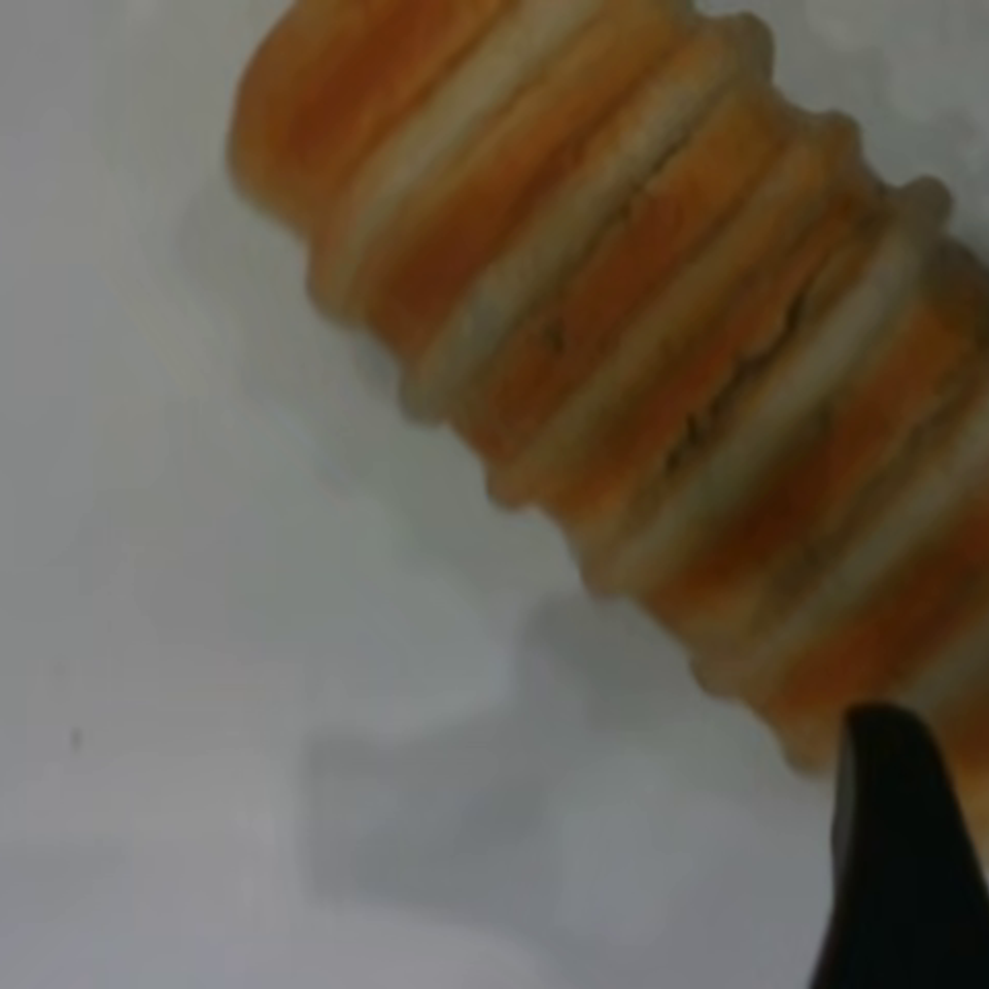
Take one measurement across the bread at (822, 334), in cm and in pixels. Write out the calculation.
True size ≈ 6.7 cm
Edge pixels: (592, 587), (947, 198)
Size in pixels = √((947 − 592)² + (587 − 198)²) = 527 px
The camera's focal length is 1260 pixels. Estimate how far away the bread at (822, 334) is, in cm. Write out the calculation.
Distance = focal length × true size / size in pixels = 1260 × 6.7 / 527 = 16.0 cm
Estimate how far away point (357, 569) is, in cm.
18.8
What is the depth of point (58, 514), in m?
0.187
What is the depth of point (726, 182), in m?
0.147
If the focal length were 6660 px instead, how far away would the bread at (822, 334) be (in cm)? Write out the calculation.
Distance = focal length × true size / size in pixels = 6660 × 6.7 / 527 = 84.7 cm
